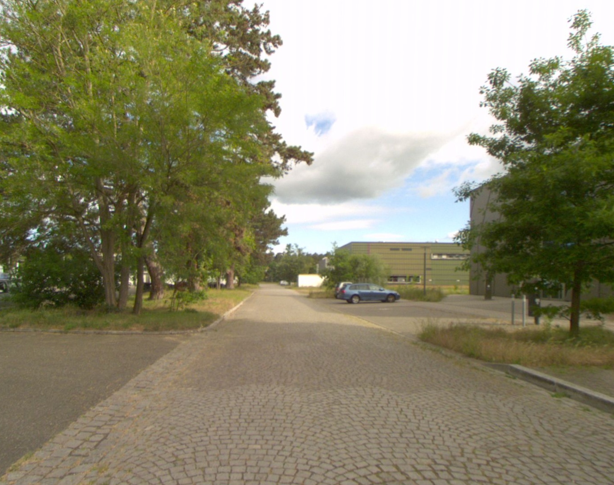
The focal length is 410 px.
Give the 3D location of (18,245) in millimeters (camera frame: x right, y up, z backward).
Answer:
(-14319, -162, -18880)

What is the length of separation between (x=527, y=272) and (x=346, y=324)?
25.2 ft

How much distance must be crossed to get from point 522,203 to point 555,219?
93 centimetres

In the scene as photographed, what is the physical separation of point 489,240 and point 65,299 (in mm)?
13413

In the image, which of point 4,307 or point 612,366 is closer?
point 612,366

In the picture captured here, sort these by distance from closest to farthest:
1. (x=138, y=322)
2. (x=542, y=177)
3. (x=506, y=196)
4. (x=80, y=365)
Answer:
(x=80, y=365)
(x=542, y=177)
(x=506, y=196)
(x=138, y=322)

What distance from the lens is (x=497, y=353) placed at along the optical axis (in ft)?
27.2

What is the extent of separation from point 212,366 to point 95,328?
556cm

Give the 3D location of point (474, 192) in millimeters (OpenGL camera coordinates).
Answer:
(3668, 1053, -9696)

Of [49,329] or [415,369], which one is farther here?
[49,329]

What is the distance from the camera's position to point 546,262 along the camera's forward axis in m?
8.90

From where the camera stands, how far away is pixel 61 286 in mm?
12607

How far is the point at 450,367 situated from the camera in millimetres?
8107

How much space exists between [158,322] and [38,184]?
206 inches

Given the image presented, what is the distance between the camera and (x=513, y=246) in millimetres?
10241

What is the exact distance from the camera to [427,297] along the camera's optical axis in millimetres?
31207

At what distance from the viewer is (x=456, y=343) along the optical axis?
9814 millimetres

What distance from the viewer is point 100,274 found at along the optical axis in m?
14.5

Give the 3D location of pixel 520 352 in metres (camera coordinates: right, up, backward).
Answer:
(3.95, -2.10, -7.89)

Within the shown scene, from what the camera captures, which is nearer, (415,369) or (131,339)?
(415,369)

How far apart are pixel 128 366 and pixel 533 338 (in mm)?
10663

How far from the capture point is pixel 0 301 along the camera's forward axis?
14.3 m

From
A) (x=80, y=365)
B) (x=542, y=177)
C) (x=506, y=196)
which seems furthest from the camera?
(x=506, y=196)
